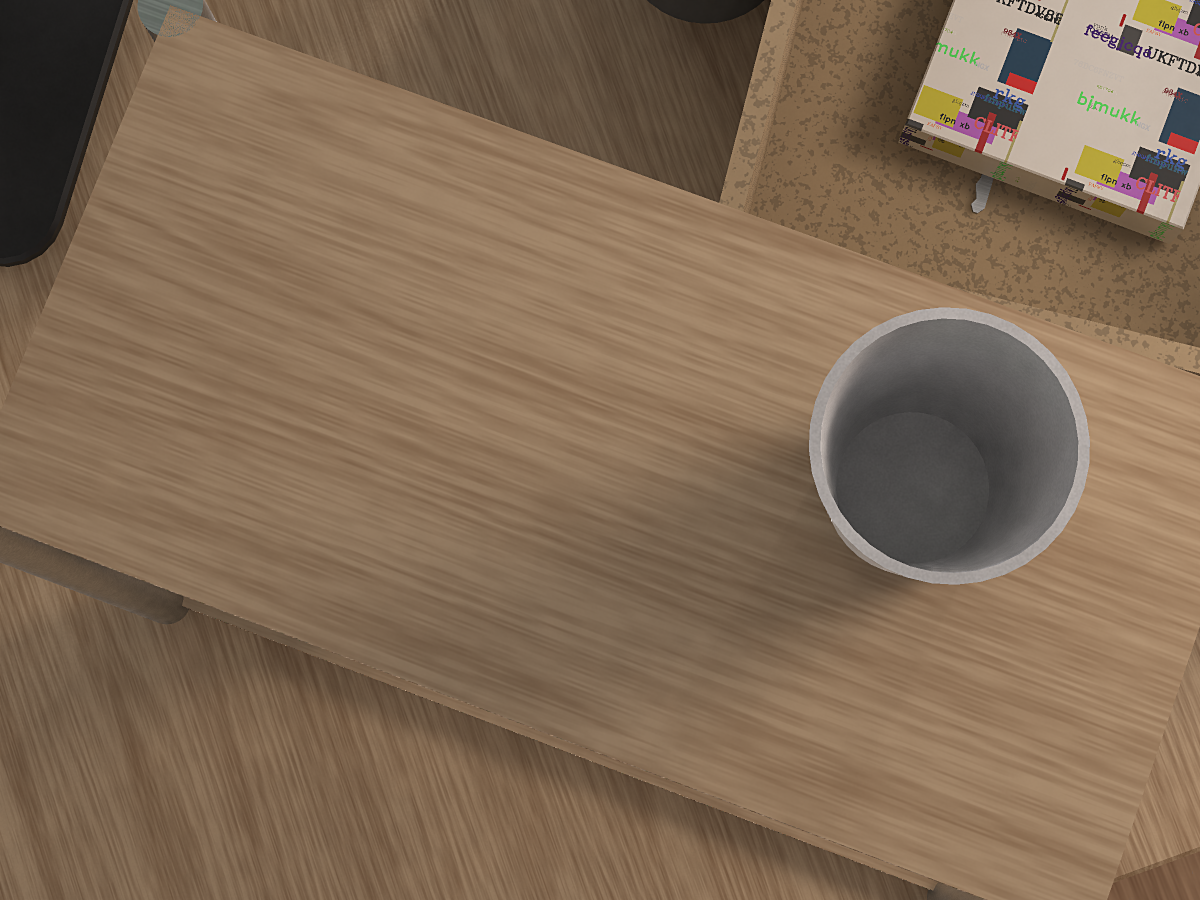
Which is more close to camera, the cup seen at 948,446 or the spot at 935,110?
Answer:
the cup seen at 948,446
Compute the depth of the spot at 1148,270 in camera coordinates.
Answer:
1.02 metres
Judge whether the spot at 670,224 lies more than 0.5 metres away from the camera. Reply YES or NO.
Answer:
YES
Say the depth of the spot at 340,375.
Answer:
0.70 metres
